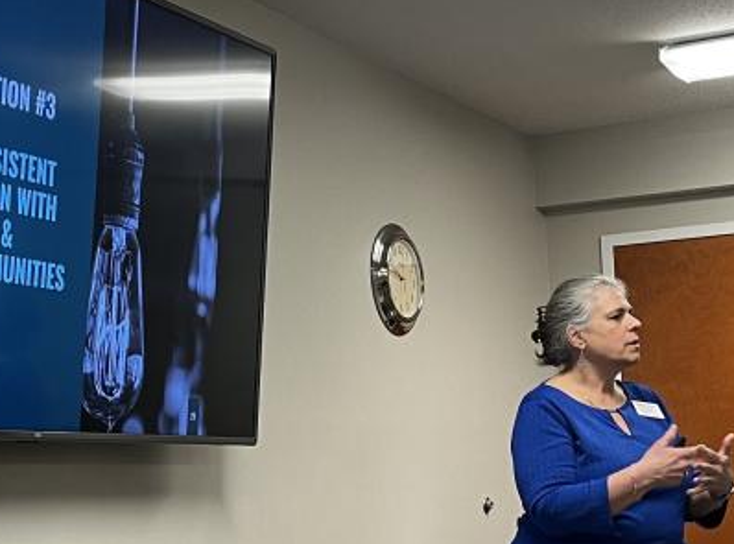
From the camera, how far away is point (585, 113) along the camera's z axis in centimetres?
553

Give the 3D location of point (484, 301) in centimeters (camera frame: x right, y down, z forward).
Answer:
(48, 12, 536)

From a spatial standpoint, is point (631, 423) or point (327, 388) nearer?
point (631, 423)

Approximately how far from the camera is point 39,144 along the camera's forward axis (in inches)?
119

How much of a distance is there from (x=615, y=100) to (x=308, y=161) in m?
1.60

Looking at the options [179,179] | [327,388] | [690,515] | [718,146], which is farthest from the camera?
[718,146]

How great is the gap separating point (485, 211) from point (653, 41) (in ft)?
3.66

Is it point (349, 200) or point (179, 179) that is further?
point (349, 200)

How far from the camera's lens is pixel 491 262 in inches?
214

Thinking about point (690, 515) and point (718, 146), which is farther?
point (718, 146)

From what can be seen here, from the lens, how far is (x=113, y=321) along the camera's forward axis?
3195 millimetres

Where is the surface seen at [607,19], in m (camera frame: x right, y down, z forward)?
(0.81, -0.84, 4.40)

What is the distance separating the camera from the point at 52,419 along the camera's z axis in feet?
9.94

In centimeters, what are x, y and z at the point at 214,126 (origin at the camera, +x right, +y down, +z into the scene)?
(-40, -38, 353)

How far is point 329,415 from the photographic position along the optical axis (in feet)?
14.0

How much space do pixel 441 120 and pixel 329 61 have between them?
0.80 m

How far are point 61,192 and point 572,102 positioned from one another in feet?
9.18

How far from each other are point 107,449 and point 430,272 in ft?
6.15

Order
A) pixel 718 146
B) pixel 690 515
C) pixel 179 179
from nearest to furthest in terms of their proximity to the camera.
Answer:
pixel 690 515 < pixel 179 179 < pixel 718 146

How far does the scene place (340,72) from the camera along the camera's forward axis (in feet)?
15.0

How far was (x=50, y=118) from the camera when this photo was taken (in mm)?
3054

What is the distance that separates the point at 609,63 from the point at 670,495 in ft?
8.03

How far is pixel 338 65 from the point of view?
15.0ft
